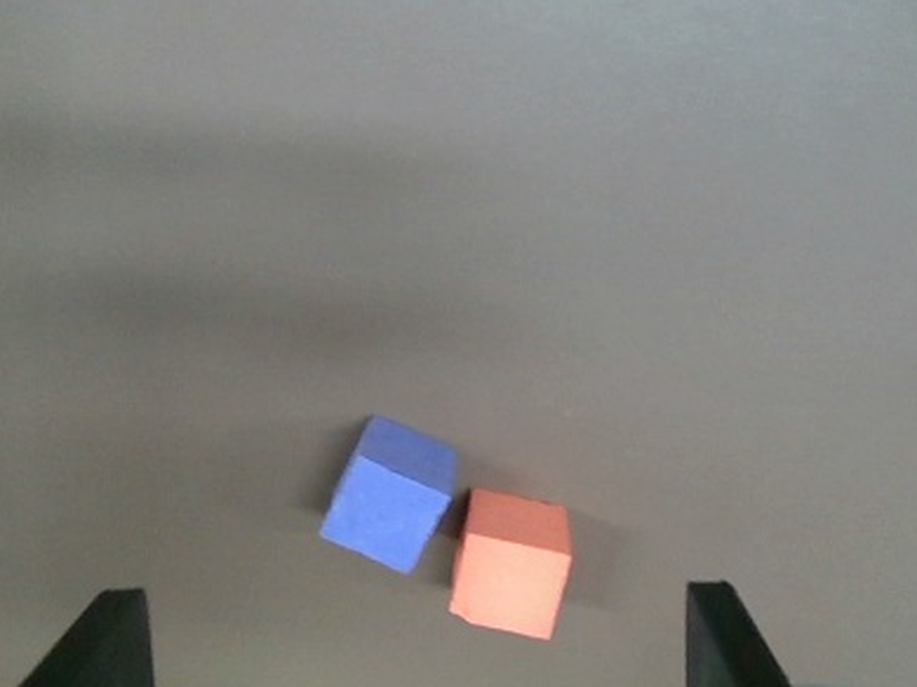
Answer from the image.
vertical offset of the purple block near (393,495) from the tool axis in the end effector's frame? You'd move 11.5cm down.
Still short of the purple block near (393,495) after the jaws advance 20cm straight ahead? Yes
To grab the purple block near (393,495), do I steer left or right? Left, judging by the image.
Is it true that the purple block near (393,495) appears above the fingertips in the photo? Yes.
